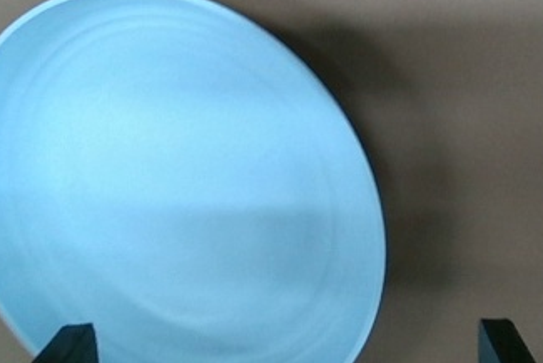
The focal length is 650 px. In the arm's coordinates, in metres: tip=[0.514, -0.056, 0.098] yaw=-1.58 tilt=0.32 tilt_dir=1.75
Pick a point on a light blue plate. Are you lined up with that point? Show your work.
Light blue plate: pixel (169, 204)
Where the gripper would land: (375, 209)
Error right in the picture ≈ -0.097 m
Error up in the picture ≈ -0.010 m
Picture right, in the arm's axes = (cos(yaw), sin(yaw)) = (cos(-1.58), sin(-1.58)) = (-0.009, -1.000)
Picture up, in the arm's axes = (-sin(yaw), cos(yaw)) = (1.000, -0.009)
Move = error right × picture right + error up × picture up = -0.097 × (-0.009, -1.000) + (-0.010) × (1.000, -0.009) = (-0.009, 0.097) m
Goal = tip + move = (0.514, -0.056) + (-0.009, 0.097) = (0.505, 0.041) m
Distance to move = √((-0.009)² + 0.097²) = 0.097 m
Lined up (within 0.02 m)? 0.097 ≥ 0.02, so no
